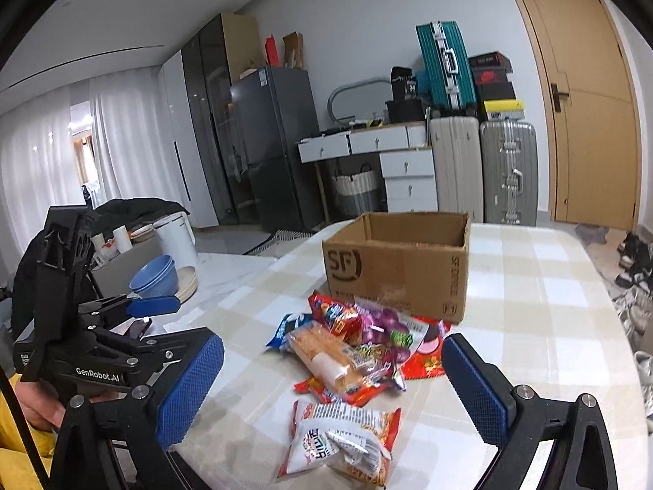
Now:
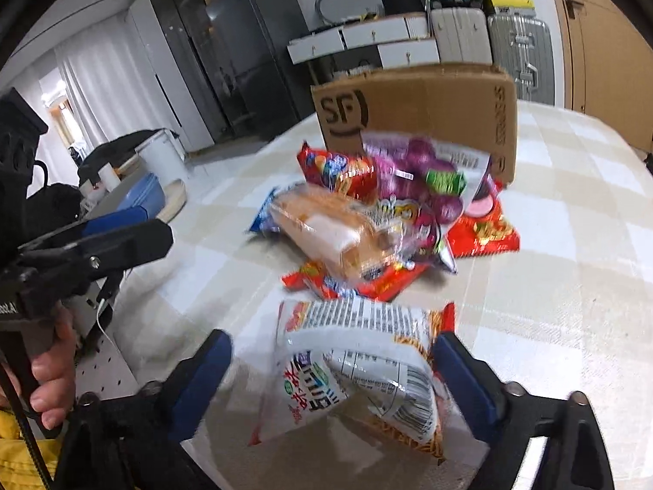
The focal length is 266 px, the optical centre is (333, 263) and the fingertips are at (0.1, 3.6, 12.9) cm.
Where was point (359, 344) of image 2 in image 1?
[342, 427]
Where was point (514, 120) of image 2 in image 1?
[465, 279]
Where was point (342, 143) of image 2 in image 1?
[340, 285]
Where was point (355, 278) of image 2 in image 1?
[342, 392]
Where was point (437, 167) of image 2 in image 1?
[398, 328]
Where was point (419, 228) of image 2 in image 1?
[384, 364]
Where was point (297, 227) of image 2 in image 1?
[307, 357]
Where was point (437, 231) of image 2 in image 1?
[394, 367]
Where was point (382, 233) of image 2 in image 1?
[360, 369]
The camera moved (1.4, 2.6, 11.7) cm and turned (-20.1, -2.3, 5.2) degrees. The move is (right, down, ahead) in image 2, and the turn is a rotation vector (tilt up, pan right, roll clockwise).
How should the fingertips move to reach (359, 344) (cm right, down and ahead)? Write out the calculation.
Same point in image 1: (342, 427)
Lens distortion: too large to triangulate
Depth by eye ~ 10.6 cm
Right of the camera = (x - centre x) * depth / focal length = (359 - 333) * 10.6 / 266 = 1.0 cm
Down from the camera = (y - centre y) * depth / focal length = (344 - 263) * 10.6 / 266 = 3.2 cm
Offset = (right, down, depth) - fingertips = (1.0, 3.2, 10.6) - (0.1, 3.6, 12.9) = (0.9, -0.4, -2.3) cm
Between the fingers? yes
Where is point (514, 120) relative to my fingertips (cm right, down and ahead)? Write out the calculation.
Same point in image 1: (465, 279)
Lens distortion: too large to triangulate
Depth by eye ~ 16.7 cm
Right of the camera ~ 15.9 cm
Down from the camera ~ -12.5 cm
Offset = (right, down, depth) - fingertips = (15.9, -12.5, 16.7) - (0.1, 3.6, 12.9) = (15.8, -16.1, 3.8) cm
Between the fingers? no
